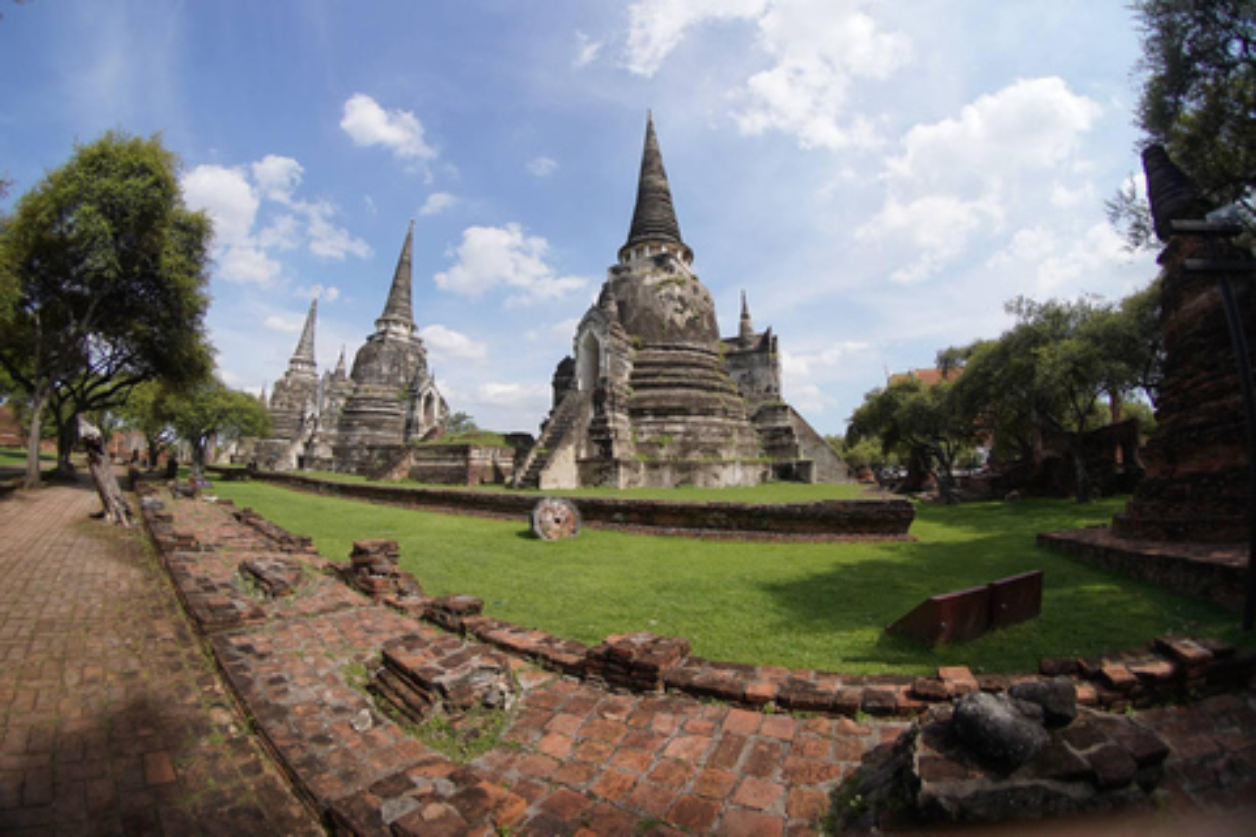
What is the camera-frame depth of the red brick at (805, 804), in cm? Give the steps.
Edge pixels: (786, 803), (830, 803)
True size across the view ≈ 19.1 cm
Size in pixels = 830 − 786 = 44 px
Focal length ≈ 550 px
Distance = focal length × true size / size in pixels = 550 × 19.1 / 44 = 238.8 cm
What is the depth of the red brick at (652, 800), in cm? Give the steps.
Edge pixels: (628, 795), (671, 804)
True size across the view ≈ 19.7 cm
Size in pixels = √((671 − 628)² + (804 − 795)²) = 44 px
Distance = focal length × true size / size in pixels = 550 × 19.7 / 44 = 246.2 cm
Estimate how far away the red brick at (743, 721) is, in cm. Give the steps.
Edge pixels: (725, 719), (759, 725)
True size across the view ≈ 19.0 cm
Size in pixels = √((759 − 725)² + (725 − 719)²) = 35 px
Distance = focal length × true size / size in pixels = 550 × 19.0 / 35 = 298.6 cm
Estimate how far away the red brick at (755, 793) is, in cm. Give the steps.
Edge pixels: (736, 788), (781, 801)
True size across the view ≈ 21.0 cm
Size in pixels = √((781 − 736)² + (801 − 788)²) = 47 px
Distance = focal length × true size / size in pixels = 550 × 21.0 / 47 = 245.7 cm
